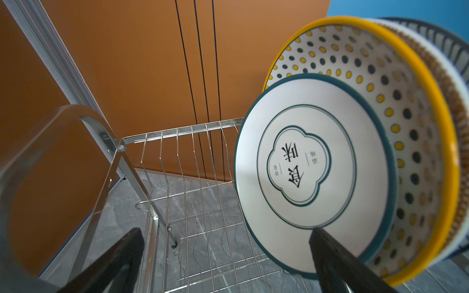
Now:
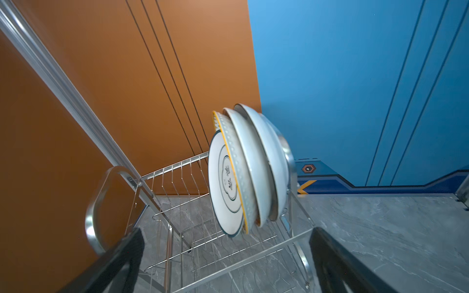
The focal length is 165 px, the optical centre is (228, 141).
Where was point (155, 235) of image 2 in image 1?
[129, 220]
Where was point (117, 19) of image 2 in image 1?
out of view
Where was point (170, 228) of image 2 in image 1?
[156, 217]
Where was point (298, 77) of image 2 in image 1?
hidden
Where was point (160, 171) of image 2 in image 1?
[157, 135]
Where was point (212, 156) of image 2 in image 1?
[252, 124]
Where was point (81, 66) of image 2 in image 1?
out of view
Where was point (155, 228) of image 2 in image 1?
[129, 209]
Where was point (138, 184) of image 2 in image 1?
[119, 148]
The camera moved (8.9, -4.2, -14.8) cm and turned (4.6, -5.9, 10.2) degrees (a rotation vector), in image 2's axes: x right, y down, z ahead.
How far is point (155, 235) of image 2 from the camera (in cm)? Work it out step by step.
Match in image 1: (129, 220)
Lens distortion: small, but non-square pixels can throw off triangulation
Depth by eye ≈ 65.5 cm
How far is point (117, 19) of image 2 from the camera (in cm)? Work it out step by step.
Match in image 1: out of view, so can't triangulate
Depth by eye ≈ 41.7 cm
